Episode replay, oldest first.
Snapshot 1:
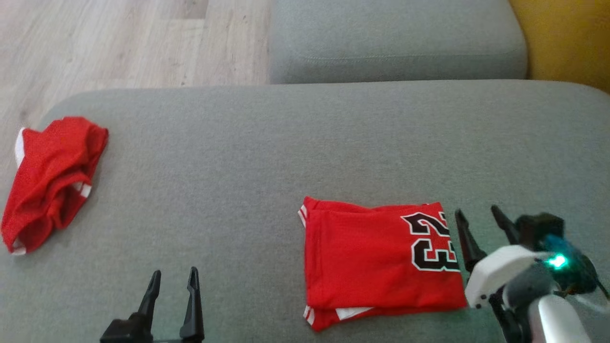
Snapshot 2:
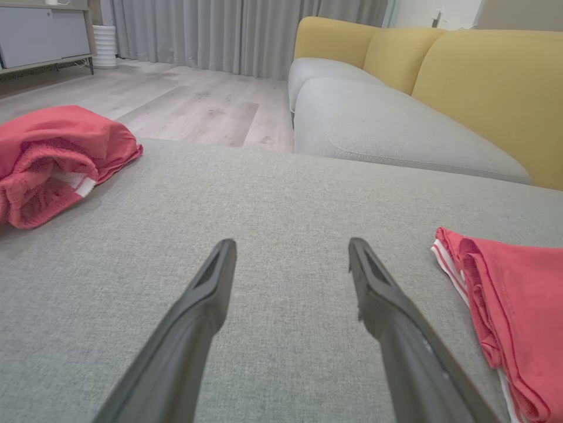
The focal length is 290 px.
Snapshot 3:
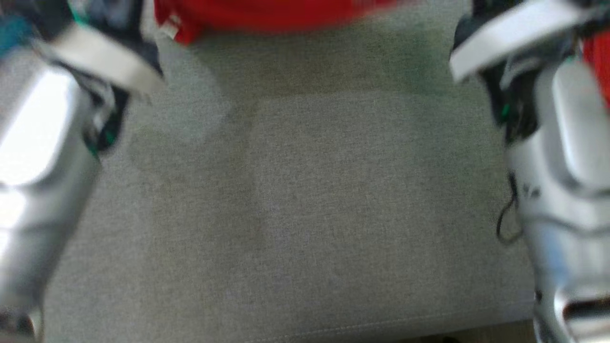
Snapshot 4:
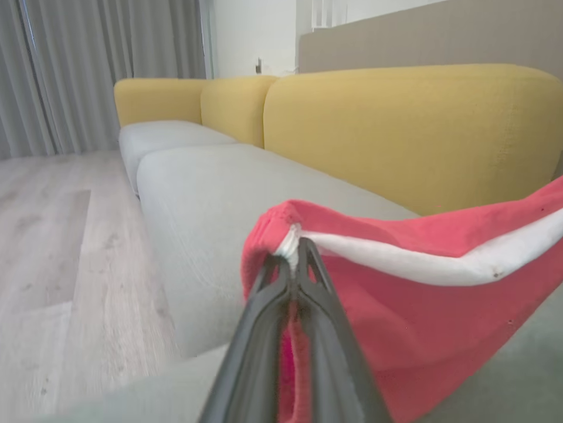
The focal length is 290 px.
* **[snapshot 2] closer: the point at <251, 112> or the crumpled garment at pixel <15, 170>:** crumpled garment at pixel <15, 170>
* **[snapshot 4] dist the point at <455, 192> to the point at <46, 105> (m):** 3.462
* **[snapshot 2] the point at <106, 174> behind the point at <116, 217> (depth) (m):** 0.065
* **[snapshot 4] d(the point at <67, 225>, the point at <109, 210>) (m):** 0.211
